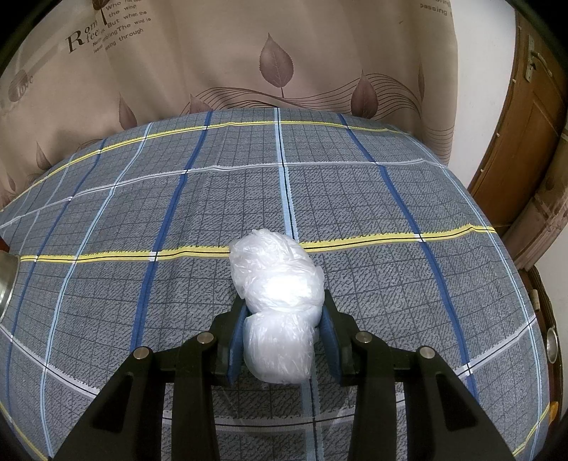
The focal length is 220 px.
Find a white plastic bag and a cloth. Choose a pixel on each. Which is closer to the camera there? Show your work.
White plastic bag: pixel (275, 274), depth ≈ 9.8 cm
Cloth: pixel (121, 237), depth ≈ 15.6 cm
Comparison: 9.8 < 15.6
Closer to the camera: white plastic bag
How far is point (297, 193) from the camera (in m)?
0.188
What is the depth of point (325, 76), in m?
0.276
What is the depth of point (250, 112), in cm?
29.6
